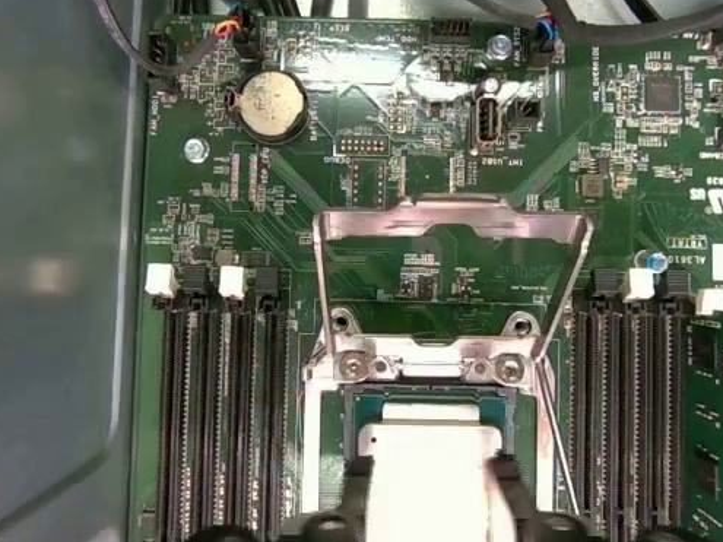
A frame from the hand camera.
> Is there a round coin battery in view? (Y/N)
Y
> Is a green board visible? (Y/N)
Y
